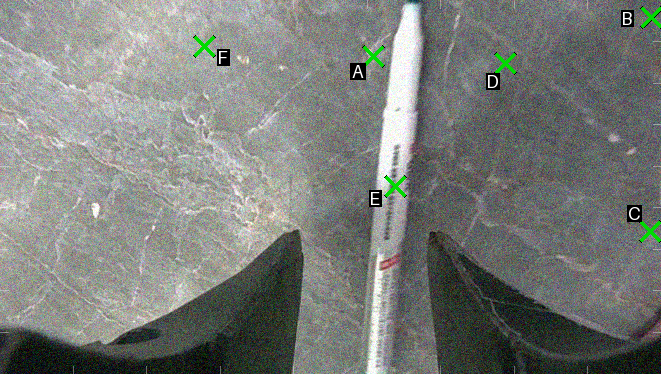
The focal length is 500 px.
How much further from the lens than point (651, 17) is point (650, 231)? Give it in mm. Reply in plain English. 20 millimetres.
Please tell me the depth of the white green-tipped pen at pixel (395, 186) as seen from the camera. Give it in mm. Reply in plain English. That's 147 millimetres.
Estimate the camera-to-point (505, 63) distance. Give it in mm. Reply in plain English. Maybe 140 millimetres.
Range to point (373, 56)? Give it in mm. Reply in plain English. Close to 145 millimetres.
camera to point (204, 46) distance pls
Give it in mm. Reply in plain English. Point (204, 46) sits about 151 millimetres away.
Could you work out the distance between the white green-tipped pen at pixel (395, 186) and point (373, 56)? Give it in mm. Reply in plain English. Looks like 39 millimetres.
